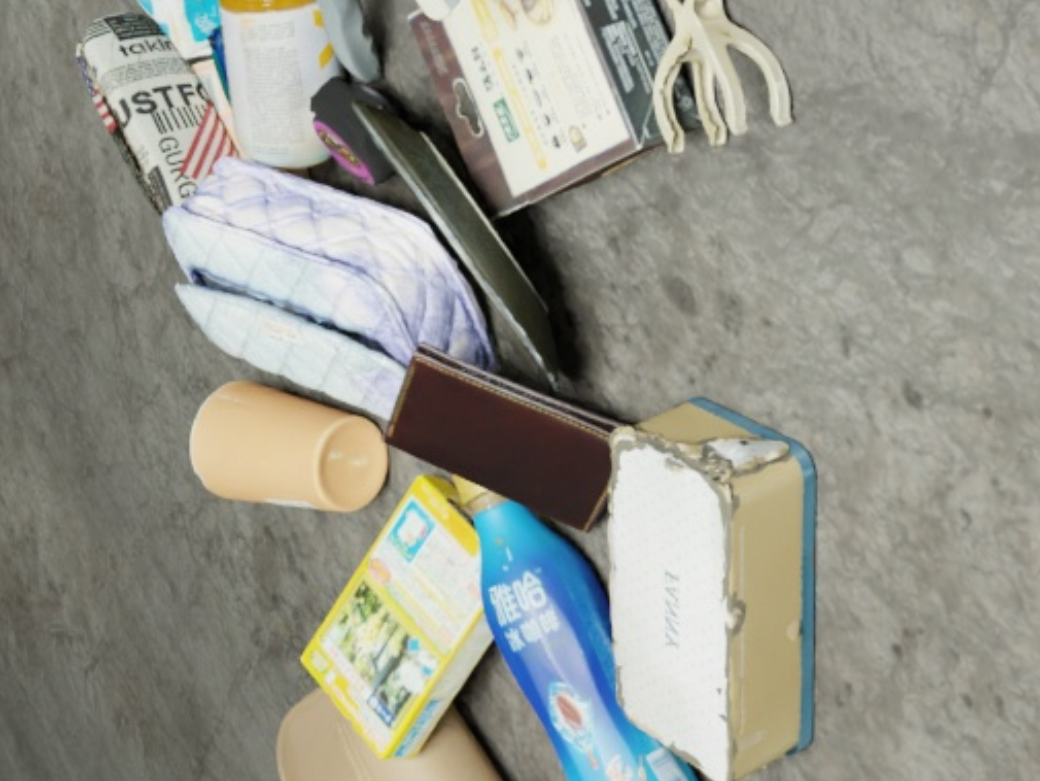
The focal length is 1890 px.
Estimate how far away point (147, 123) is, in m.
1.146
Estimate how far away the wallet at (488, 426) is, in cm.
97.3
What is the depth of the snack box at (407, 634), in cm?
109.4
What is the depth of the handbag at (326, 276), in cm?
106.7
